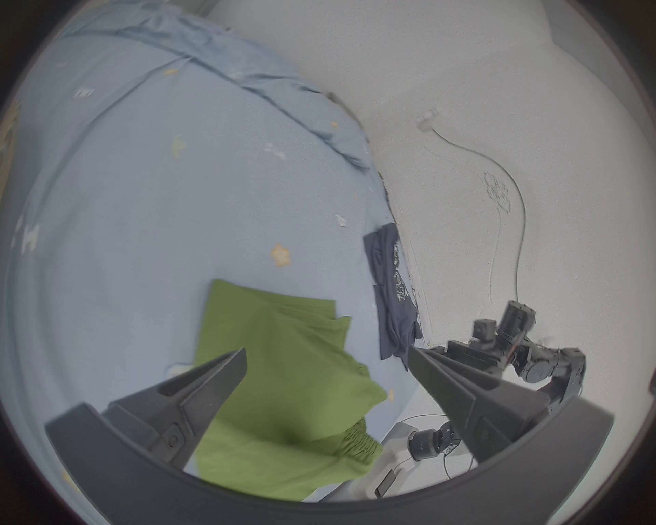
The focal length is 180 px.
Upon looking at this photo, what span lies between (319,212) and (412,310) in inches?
20.17

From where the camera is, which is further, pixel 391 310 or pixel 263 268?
pixel 391 310

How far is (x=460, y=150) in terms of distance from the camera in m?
0.723

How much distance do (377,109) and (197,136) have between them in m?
1.717

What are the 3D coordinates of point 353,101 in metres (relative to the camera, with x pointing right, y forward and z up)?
(0.219, 1.177, 1.386)

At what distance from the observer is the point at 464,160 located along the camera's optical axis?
27.82 inches

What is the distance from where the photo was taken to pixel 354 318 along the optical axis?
36.6 centimetres

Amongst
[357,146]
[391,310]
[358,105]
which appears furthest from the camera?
[358,105]

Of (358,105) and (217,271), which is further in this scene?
(358,105)

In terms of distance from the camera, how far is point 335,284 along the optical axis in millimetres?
354

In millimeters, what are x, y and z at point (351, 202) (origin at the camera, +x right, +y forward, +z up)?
(75, 547, 195)

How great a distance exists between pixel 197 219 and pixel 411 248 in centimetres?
89.8

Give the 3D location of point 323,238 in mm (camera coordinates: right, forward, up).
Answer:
(-9, 371, 52)

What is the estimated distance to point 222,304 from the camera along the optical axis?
0.165m

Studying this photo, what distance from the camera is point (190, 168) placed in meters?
0.187

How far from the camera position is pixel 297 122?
466 millimetres

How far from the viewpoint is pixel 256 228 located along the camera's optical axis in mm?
250

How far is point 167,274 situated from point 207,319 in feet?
0.205

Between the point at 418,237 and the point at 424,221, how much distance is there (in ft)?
0.281

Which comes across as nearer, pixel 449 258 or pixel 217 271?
pixel 217 271

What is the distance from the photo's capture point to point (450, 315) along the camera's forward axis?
2.233 feet

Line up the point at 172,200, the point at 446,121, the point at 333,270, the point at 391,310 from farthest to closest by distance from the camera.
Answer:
the point at 446,121 > the point at 391,310 > the point at 333,270 > the point at 172,200

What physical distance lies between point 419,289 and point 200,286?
86.9cm
